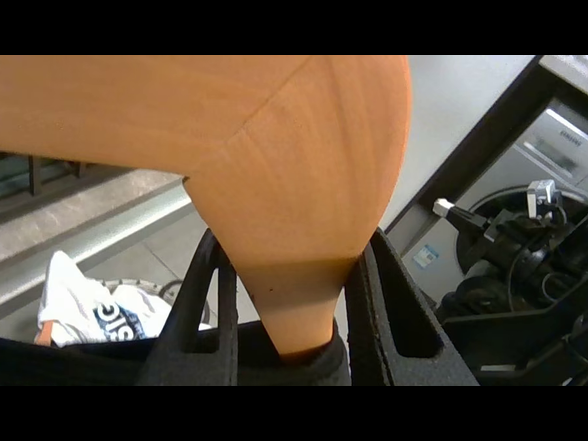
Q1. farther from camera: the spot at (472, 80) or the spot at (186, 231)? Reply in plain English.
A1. The spot at (186, 231) sits farther back.

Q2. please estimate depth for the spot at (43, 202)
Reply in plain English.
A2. It's 1.04m away.

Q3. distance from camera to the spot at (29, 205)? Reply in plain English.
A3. 1.00m from the camera.

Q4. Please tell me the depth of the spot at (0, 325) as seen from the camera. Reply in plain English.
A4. The camera is 1.07m from the spot at (0, 325).

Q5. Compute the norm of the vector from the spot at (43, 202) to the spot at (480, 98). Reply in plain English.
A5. 1.27m

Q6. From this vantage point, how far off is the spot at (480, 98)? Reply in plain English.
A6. Roughly 1.34m.

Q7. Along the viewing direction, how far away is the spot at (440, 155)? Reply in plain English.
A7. It's 1.49m away.

